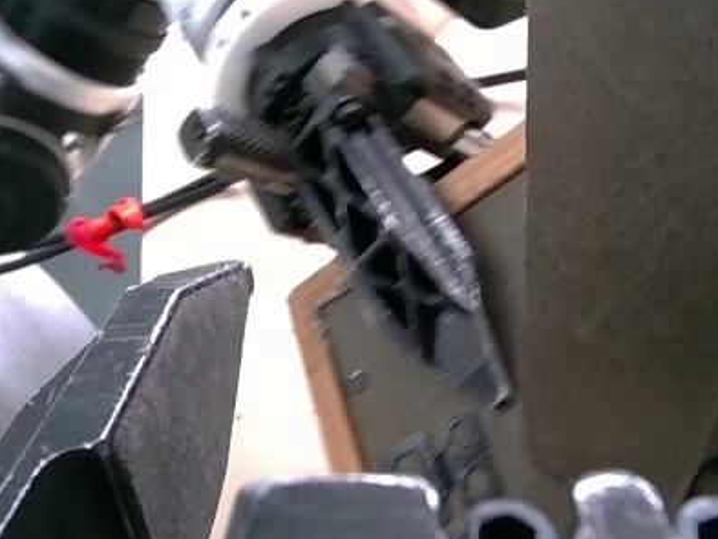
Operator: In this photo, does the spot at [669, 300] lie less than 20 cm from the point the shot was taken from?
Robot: Yes.
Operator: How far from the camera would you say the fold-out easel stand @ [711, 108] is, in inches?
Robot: From where the picture was taken, the fold-out easel stand @ [711, 108] is about 3.1 in away.
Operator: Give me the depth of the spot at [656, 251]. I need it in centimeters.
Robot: The distance between the lens and the spot at [656, 251] is 8.9 cm.
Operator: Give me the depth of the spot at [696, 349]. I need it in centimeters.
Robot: Looking through the camera, the spot at [696, 349] is about 9.2 cm away.
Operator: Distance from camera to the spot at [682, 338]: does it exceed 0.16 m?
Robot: No.
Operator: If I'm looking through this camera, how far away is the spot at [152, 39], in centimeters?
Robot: Relative to the camera, the spot at [152, 39] sits at a depth of 25.4 cm.
